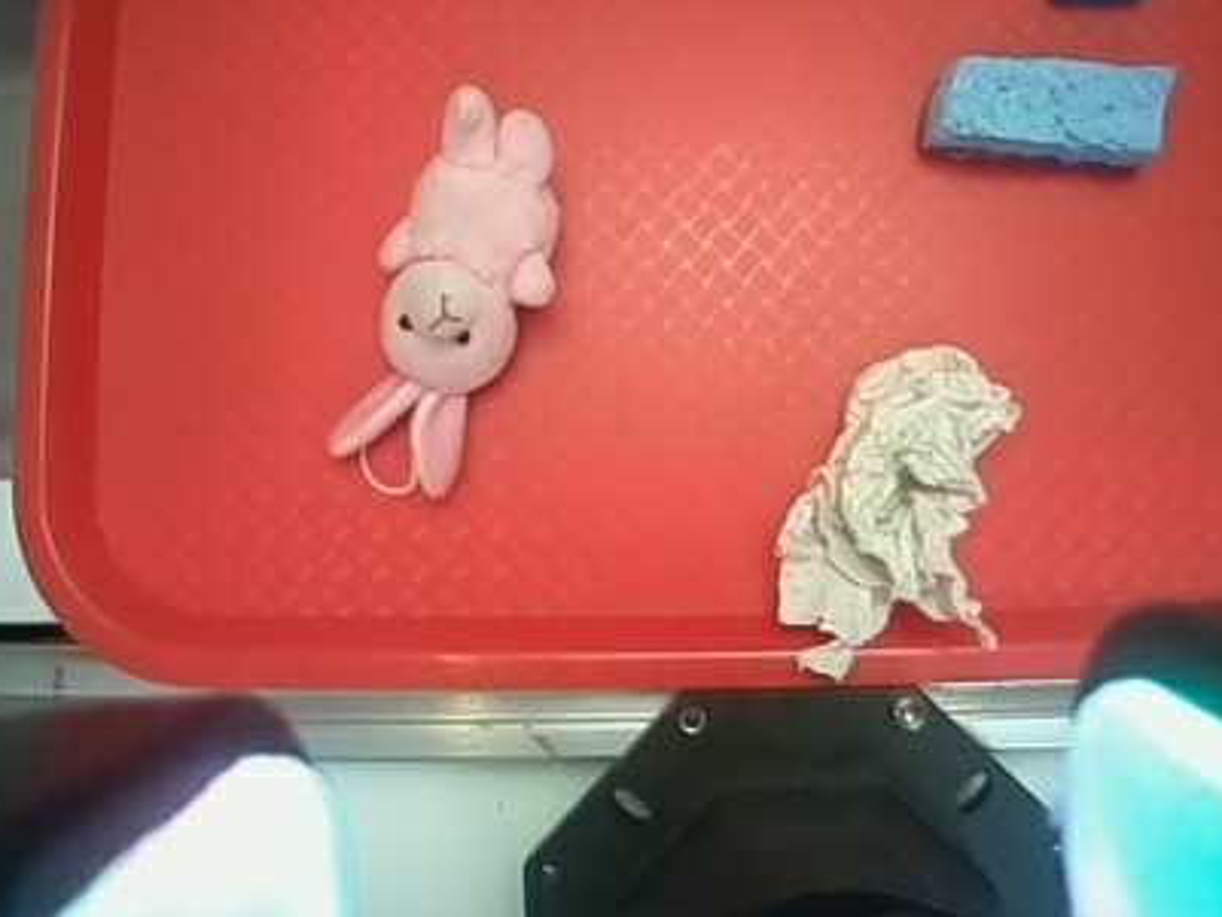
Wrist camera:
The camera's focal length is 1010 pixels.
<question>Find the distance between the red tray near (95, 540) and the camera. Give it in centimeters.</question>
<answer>28.8 cm</answer>
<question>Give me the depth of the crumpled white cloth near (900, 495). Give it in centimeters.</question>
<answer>26.8 cm</answer>
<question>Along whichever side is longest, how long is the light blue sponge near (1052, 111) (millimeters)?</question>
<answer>67 mm</answer>
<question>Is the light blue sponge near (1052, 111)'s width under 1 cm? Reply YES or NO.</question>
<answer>NO</answer>
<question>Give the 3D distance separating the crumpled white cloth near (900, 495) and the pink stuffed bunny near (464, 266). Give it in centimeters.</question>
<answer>13.5 cm</answer>
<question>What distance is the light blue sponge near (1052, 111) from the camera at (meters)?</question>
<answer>0.284 m</answer>
